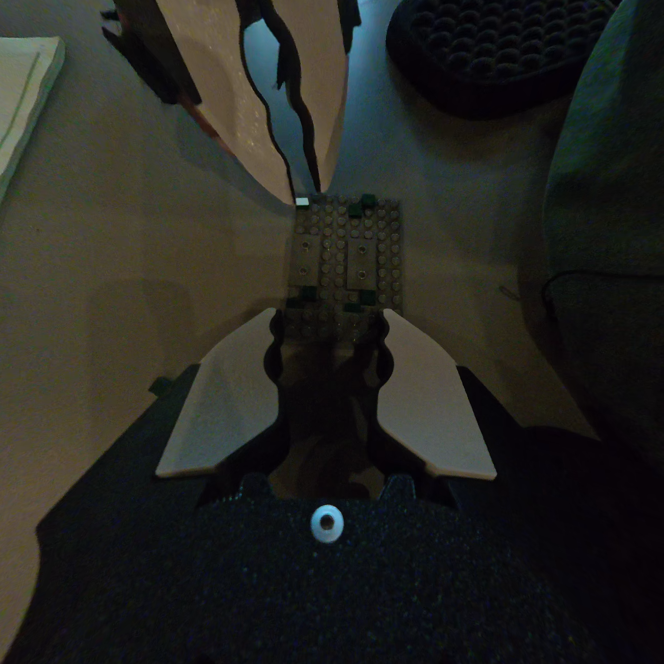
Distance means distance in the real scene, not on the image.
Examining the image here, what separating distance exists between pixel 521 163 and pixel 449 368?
0.190 metres

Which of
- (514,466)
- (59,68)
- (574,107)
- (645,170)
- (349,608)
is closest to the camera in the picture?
(349,608)

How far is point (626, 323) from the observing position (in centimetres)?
12.3

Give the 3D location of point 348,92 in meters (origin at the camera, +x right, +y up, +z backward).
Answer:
(0.012, 0.177, -0.206)

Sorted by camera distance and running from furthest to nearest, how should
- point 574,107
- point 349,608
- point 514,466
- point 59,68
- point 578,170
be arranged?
point 59,68
point 574,107
point 578,170
point 514,466
point 349,608

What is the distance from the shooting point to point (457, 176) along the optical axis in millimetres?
189

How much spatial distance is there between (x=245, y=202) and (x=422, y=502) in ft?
0.596

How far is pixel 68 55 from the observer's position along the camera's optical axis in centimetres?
20.2

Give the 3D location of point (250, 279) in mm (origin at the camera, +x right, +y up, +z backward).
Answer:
(-47, 30, -160)

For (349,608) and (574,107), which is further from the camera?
(574,107)

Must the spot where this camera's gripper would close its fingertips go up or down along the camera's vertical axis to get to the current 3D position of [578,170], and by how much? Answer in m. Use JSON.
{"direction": "up", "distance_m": 0.078}

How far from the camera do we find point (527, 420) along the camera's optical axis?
145 mm

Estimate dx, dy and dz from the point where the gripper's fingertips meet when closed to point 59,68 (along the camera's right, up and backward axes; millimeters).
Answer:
(-192, 177, -53)

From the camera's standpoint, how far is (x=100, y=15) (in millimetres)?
214

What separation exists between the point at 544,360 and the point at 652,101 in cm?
12.5

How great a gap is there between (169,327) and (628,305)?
0.219 metres

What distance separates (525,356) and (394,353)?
104mm

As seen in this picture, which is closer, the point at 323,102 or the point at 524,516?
the point at 524,516

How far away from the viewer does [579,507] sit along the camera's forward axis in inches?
4.71

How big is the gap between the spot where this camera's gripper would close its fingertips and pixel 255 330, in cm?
4.6

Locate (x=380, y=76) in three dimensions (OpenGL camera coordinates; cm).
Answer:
(3.7, 19.4, -21.2)

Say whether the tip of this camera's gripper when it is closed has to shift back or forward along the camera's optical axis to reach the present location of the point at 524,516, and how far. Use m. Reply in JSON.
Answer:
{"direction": "back", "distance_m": 0.089}

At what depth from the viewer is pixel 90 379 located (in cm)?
14.0

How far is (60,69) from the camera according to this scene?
0.647ft

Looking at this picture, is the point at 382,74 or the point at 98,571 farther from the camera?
the point at 382,74

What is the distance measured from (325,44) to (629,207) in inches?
5.93

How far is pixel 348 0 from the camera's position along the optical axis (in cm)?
11.2
